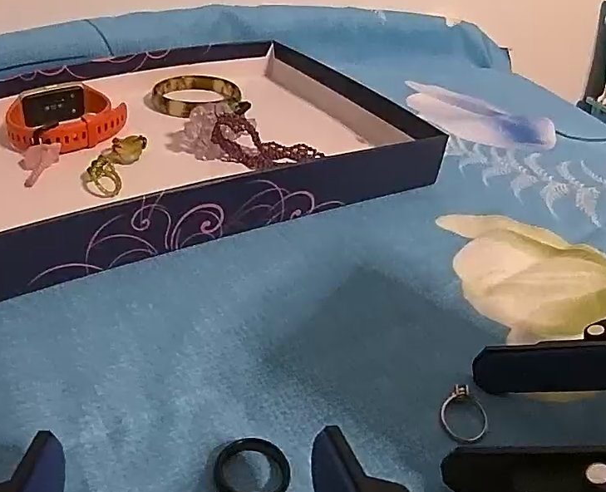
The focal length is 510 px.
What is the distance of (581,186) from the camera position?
34.9 cm

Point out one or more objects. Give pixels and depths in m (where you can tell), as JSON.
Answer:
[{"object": "silver ring", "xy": [463, 415]}, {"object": "blue flowered cloth", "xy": [148, 354], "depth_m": 0.165}, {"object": "black ring", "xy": [251, 473]}]

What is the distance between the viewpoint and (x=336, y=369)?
175 millimetres

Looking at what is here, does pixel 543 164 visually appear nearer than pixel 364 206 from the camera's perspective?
No

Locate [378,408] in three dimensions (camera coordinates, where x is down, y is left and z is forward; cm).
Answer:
(5.3, -2.7, 16.5)

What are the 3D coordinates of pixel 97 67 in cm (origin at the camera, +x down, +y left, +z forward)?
(-12.8, 13.5, 32.0)

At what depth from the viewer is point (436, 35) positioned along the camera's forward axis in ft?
1.929

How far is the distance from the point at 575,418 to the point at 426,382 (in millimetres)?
68

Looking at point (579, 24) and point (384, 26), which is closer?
point (384, 26)

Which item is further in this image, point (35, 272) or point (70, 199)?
point (70, 199)

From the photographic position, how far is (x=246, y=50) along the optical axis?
383 mm

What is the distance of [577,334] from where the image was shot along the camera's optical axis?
0.702 feet

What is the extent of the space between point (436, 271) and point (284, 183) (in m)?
0.079

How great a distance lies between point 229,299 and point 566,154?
344 mm

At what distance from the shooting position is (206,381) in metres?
0.162

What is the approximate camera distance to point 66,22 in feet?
1.189

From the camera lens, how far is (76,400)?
0.474 ft

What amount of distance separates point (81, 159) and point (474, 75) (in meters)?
0.451
